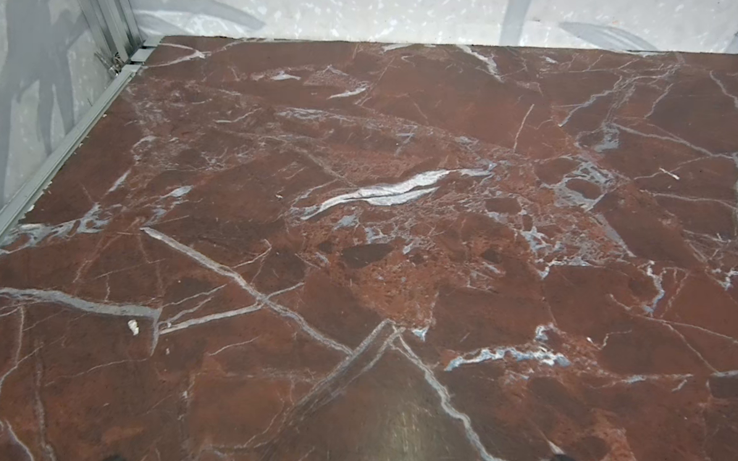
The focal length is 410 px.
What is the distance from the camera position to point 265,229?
23.7 centimetres

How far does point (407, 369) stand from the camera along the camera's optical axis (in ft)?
0.611

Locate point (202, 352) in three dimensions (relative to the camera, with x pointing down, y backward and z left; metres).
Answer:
(0.053, -0.186, 0.078)

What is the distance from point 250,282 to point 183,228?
0.058 m

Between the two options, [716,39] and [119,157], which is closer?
[119,157]

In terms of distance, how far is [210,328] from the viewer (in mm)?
194

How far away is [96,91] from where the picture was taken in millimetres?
405

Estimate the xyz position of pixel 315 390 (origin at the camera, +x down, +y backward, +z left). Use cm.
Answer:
(6.5, -17.8, 2.4)

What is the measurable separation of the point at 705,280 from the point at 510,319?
0.349 feet

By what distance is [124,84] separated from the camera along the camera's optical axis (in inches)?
13.51

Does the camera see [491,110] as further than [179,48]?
No

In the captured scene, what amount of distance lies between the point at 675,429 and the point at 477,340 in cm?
8.0

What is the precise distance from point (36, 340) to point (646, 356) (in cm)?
28.3

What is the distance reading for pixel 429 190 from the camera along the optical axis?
0.263 meters

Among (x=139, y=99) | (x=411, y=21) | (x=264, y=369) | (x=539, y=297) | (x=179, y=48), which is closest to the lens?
(x=264, y=369)

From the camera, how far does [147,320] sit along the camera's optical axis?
19.5 cm

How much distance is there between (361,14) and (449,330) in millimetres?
322

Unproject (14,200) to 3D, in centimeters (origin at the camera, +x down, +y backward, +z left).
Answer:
(-2.2, -30.2, 27.6)

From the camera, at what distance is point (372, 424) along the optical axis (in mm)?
170

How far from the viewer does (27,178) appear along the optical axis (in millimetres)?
327

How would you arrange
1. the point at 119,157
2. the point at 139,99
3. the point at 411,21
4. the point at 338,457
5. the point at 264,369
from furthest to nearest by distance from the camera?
the point at 411,21 → the point at 139,99 → the point at 119,157 → the point at 264,369 → the point at 338,457

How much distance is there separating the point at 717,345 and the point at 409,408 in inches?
5.71

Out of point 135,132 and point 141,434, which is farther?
point 135,132
